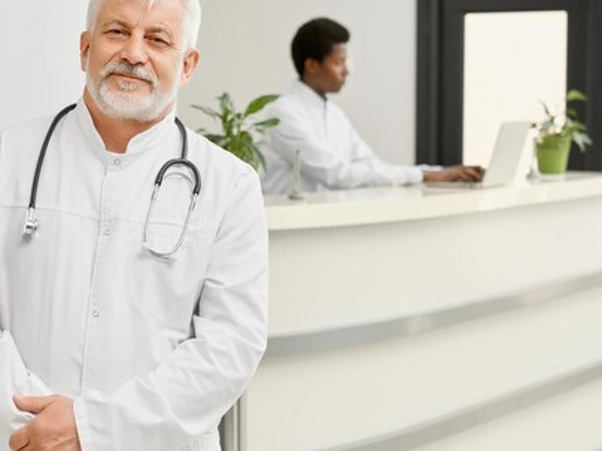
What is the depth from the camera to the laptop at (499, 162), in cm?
483.2
